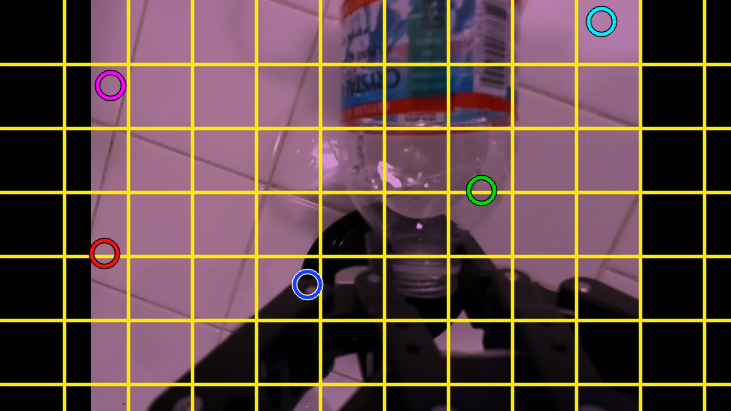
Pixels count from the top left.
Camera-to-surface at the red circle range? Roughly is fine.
Approx. 288 millimetres.
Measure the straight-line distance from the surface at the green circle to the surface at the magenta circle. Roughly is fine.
Approx. 254 millimetres.
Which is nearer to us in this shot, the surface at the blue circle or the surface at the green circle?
The surface at the blue circle.
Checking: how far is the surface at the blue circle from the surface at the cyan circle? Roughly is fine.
Approx. 239 millimetres.
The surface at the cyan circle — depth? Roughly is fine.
Approx. 250 millimetres.
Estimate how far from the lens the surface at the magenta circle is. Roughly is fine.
Approx. 270 millimetres.
